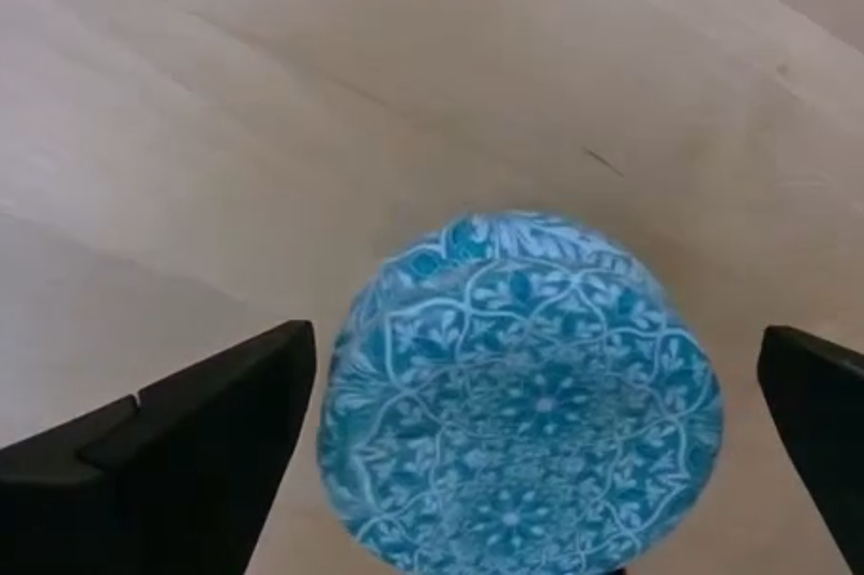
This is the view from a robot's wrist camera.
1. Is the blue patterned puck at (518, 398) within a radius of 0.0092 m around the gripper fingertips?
No
